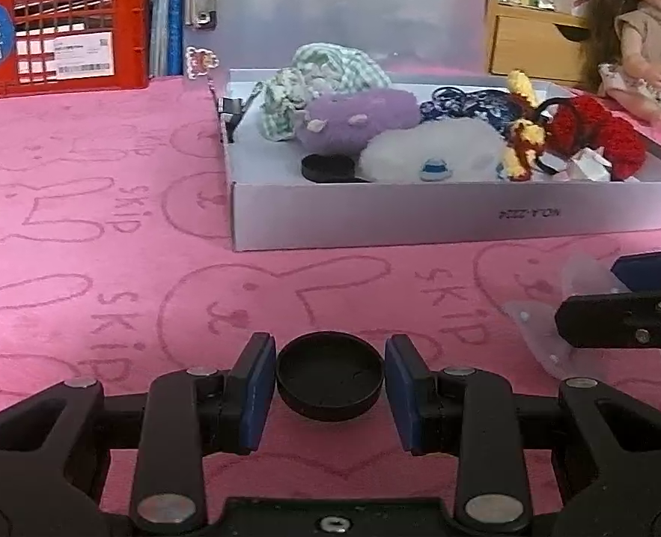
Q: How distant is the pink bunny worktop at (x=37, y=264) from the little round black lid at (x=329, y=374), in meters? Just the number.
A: 0.155
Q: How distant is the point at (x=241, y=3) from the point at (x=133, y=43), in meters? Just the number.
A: 0.111
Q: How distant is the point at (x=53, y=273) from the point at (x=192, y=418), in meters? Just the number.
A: 0.181
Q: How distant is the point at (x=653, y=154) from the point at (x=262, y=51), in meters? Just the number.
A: 0.366
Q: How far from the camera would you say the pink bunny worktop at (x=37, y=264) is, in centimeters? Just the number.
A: 23.6
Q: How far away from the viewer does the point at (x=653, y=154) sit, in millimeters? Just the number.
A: 351
